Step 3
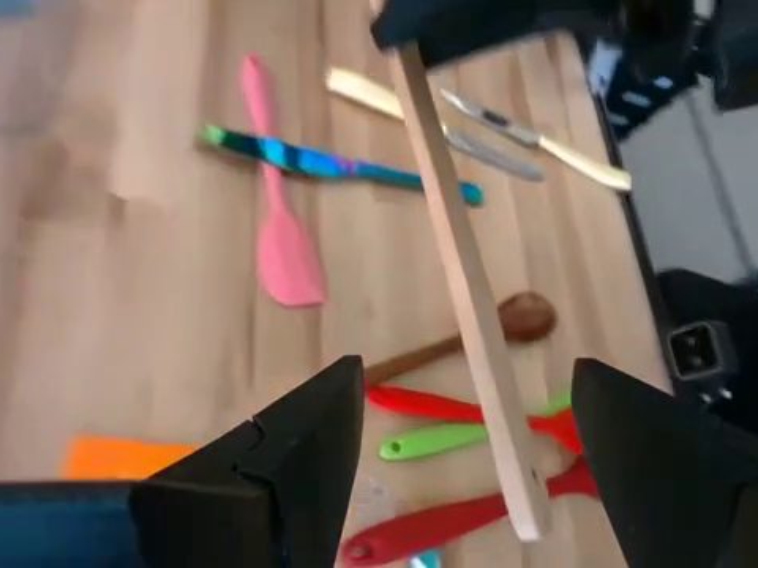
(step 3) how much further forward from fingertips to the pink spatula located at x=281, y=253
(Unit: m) 0.232
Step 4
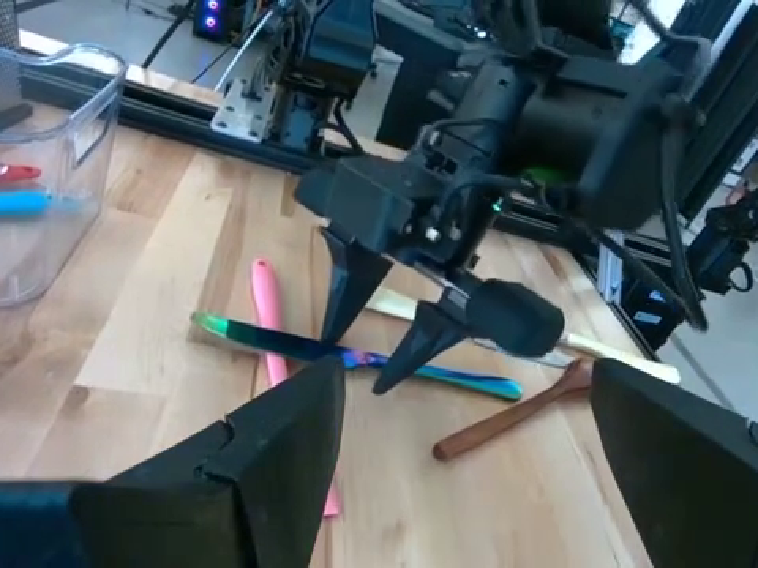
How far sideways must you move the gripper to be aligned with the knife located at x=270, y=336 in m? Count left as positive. 0.106
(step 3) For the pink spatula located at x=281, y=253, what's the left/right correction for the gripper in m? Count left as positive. 0.106
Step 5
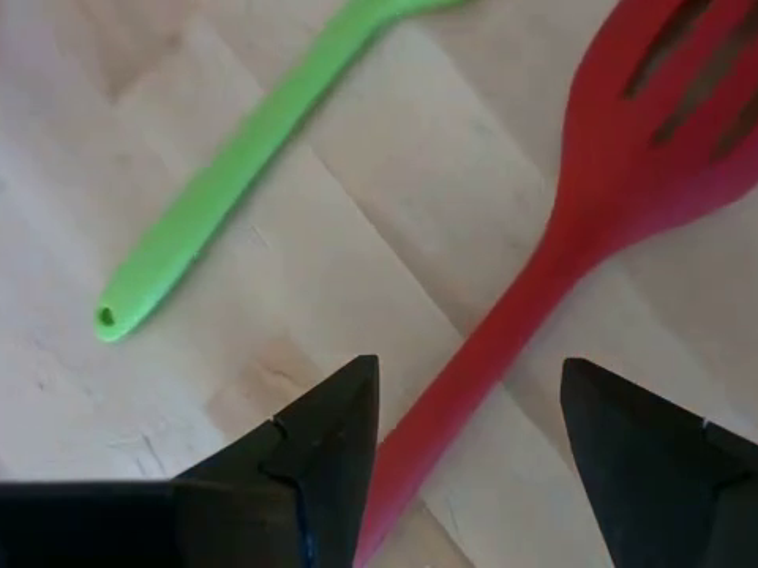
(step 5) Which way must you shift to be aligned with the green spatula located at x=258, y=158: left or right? left
